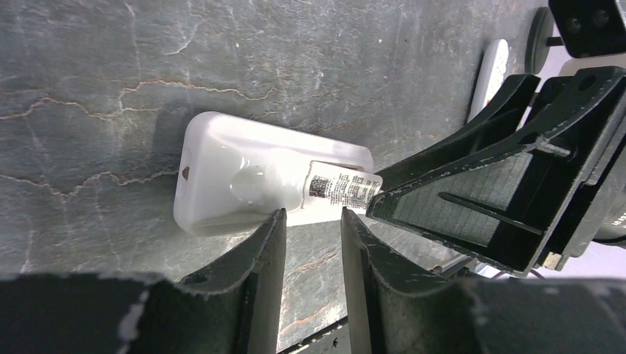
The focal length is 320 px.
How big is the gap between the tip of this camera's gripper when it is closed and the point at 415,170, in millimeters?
74

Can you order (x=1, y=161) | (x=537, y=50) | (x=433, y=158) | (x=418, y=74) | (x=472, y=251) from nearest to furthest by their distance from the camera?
(x=1, y=161)
(x=472, y=251)
(x=433, y=158)
(x=418, y=74)
(x=537, y=50)

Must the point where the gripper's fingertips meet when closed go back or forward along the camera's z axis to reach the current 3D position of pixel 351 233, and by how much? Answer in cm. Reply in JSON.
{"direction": "back", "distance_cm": 3.6}

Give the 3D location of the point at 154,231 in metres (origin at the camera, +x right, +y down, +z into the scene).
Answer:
(-0.067, 0.022, 0.131)

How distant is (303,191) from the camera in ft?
0.51

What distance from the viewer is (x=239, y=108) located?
0.15 meters

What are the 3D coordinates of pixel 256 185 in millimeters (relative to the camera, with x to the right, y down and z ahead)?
(-27, 4, 139)

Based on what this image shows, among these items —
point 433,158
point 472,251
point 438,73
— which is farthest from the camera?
point 438,73

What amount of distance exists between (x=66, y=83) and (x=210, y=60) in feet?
0.17

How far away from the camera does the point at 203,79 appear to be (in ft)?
0.43

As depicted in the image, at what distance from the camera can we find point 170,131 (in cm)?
12.7

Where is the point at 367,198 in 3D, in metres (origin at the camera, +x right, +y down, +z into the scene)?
(0.027, 0.011, 0.172)

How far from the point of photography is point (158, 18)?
0.11 meters

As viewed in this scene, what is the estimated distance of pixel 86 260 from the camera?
0.11 m

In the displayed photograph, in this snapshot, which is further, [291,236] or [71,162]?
[291,236]

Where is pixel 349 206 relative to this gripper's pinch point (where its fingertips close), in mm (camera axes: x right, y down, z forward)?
(19, -4, 22)

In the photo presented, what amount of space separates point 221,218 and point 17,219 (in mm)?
64

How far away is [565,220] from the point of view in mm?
156

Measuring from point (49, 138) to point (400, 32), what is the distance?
0.22m

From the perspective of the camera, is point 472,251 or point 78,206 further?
point 472,251

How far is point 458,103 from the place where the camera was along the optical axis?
359mm

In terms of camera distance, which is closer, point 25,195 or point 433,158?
point 25,195

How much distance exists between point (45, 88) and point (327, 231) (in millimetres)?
169

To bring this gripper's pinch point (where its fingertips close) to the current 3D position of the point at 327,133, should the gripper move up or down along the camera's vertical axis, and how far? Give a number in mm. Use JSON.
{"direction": "up", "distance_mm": 47}

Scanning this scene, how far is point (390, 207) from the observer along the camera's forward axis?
164 millimetres

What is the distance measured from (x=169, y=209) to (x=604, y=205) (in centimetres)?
19.8
